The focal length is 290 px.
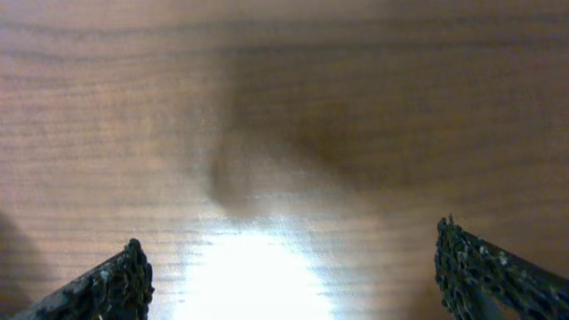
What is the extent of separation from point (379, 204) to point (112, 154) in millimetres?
129

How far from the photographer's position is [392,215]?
0.129 m

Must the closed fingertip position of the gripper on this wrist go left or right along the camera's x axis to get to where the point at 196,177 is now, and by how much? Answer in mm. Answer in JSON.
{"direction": "left", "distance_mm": 40}

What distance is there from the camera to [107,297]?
0.077 m

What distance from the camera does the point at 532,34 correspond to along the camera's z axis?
118 mm

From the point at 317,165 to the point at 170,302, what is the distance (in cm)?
10.0

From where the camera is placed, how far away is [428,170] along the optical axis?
0.126 m

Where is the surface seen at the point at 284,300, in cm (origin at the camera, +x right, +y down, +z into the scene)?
(0.1, 6.7, 13.7)

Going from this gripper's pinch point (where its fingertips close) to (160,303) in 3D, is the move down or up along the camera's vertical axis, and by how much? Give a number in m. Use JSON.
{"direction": "down", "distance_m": 0.038}

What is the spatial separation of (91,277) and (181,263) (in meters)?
0.071

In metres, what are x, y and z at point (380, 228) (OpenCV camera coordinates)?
(0.045, 0.031, 0.130)

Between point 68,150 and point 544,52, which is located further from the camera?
point 68,150

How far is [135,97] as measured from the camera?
0.137 meters

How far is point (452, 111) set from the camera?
123mm

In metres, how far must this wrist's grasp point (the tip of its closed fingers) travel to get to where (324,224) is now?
0.043

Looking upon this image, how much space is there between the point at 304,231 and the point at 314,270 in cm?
1.9

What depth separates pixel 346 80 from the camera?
0.127 m

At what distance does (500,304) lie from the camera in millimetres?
63

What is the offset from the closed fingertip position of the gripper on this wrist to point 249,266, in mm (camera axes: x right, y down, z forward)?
(-15, 16, 43)

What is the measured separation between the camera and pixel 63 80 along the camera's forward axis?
5.50 inches

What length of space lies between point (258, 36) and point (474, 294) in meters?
0.121

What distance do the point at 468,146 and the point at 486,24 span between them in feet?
0.169

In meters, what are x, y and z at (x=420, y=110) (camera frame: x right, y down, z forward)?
(0.060, -0.021, 0.125)
